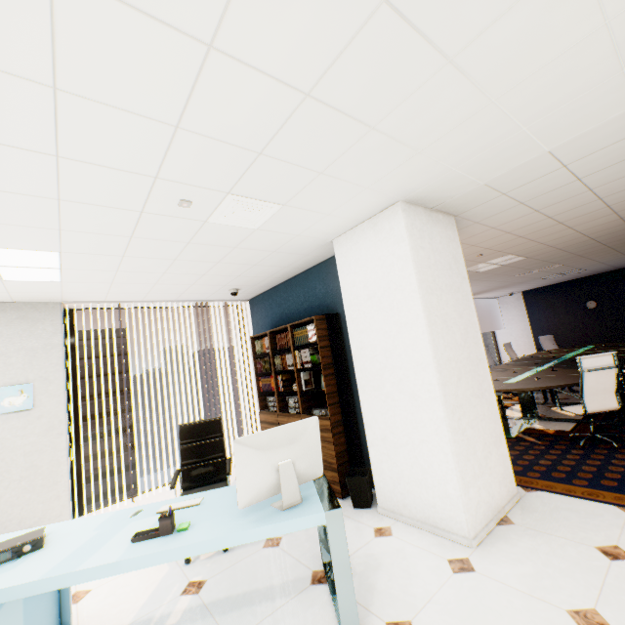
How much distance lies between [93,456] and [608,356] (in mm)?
62225

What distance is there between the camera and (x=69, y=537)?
2.12 metres

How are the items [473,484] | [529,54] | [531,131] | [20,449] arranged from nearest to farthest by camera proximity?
1. [529,54]
2. [531,131]
3. [473,484]
4. [20,449]

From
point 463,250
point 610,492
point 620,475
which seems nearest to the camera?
point 610,492

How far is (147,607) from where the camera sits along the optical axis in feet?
7.90

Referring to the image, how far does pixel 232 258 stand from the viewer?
376cm

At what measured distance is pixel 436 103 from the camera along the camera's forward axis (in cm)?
178

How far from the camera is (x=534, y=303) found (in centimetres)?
1248

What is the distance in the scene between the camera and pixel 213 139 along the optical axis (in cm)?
179

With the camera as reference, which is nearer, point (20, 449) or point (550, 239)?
point (20, 449)

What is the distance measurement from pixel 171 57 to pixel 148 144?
573 mm

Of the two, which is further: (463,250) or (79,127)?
(463,250)

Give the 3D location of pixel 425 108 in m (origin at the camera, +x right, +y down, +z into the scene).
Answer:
(0.65, -1.18, 1.81)

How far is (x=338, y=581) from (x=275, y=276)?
3.77m

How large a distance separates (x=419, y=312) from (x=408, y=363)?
0.49m

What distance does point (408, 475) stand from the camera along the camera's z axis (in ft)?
9.73

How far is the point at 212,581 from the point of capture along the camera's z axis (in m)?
2.60

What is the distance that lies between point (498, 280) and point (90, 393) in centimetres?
5933

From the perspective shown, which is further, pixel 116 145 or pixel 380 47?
pixel 116 145

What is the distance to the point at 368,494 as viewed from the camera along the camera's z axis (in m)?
3.38

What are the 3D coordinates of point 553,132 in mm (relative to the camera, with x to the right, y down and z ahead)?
(1721, -1288, 2234)

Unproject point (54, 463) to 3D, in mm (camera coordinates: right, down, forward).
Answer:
(-3332, 1946, 4031)

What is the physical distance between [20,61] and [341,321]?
11.5 feet
